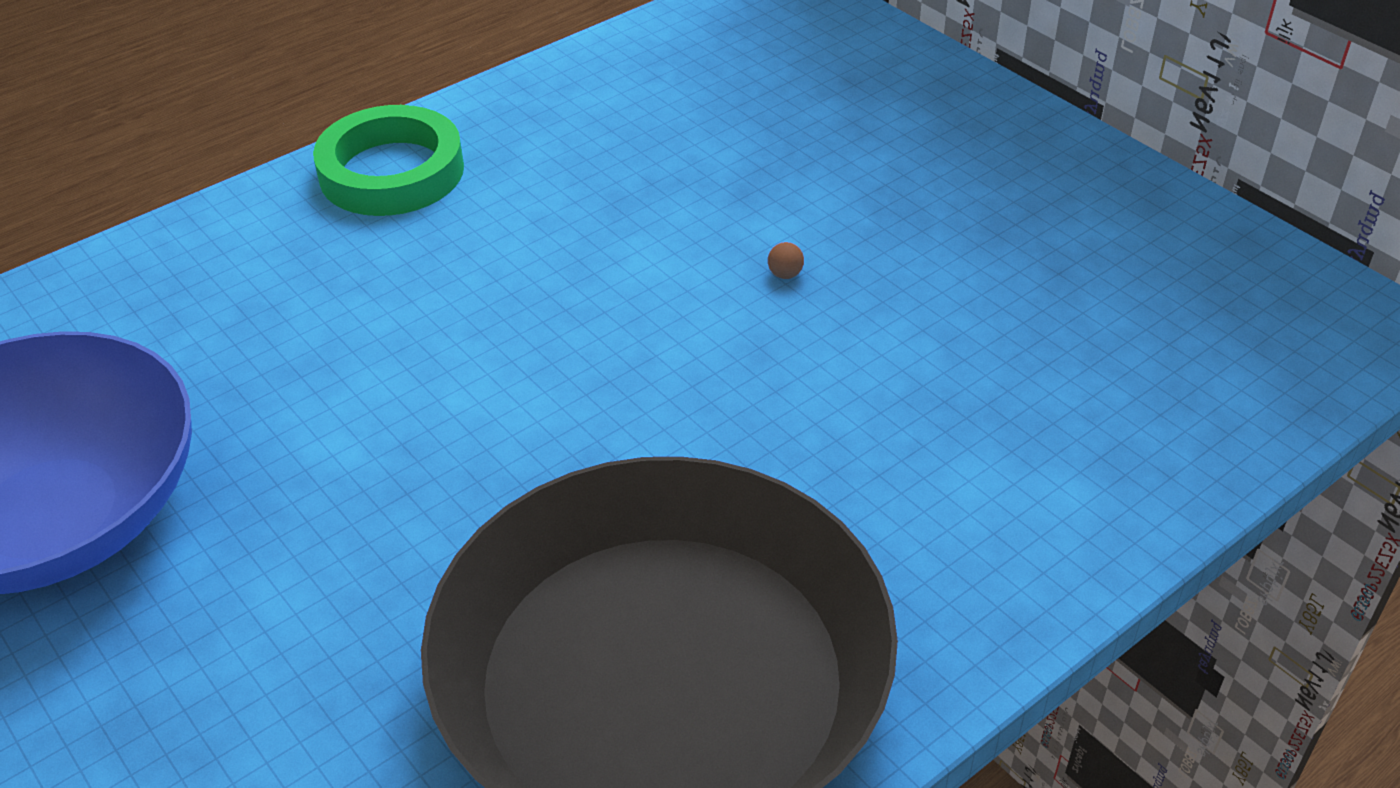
### What is the distance between the camera and the ball seen at (785, 260)?
1: 162.7 cm 2: 99.6 cm 3: 61.0 cm
2

### camera-to-spot at pixel (385, 99) minus camera-to-spot at pixel (1370, 597)?
1: 40.9 cm 2: 81.1 cm 3: 160.8 cm 4: 20.6 cm
3

### Compare the depth of the spot at pixel (1174, 466) and the spot at pixel (774, 782). Which is farther?
1: the spot at pixel (774, 782) 2: the spot at pixel (1174, 466)
2

### Which is closer to where the photo was taken from, the spot at pixel (639, 731) or the spot at pixel (569, 365)?
1: the spot at pixel (639, 731) 2: the spot at pixel (569, 365)
1

### Using depth, how far is the ball seen at (785, 260) from the spot at pixel (774, 782)?
1: 8.4 cm 2: 14.0 cm 3: 38.7 cm 4: 23.3 cm
3

